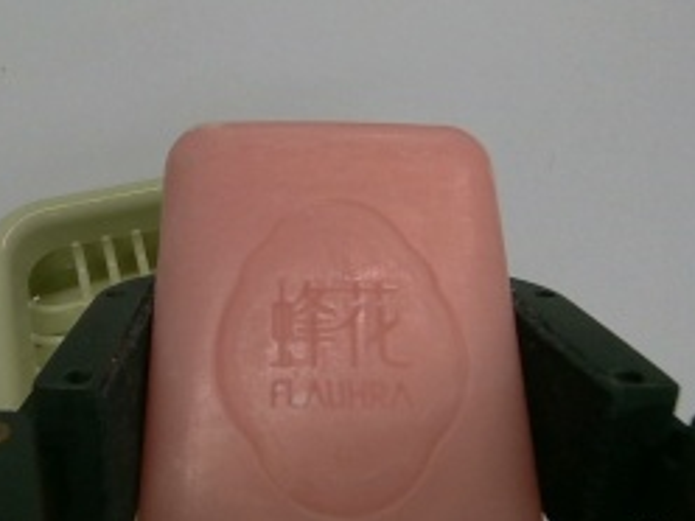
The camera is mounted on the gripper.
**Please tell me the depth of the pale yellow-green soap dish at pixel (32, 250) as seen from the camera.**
About 15.5 cm.

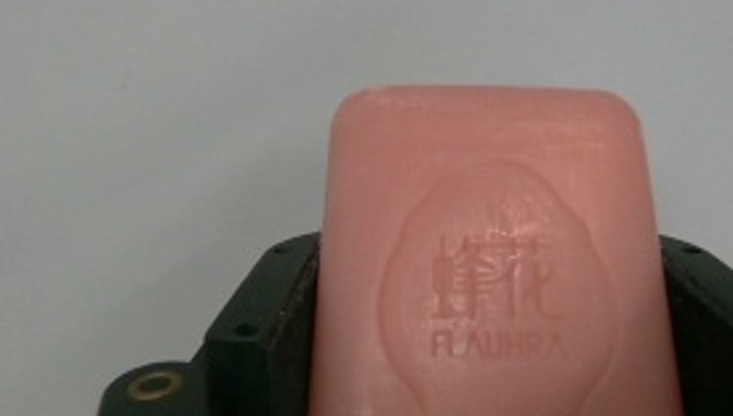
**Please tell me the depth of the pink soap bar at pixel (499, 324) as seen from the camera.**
About 6.8 cm.

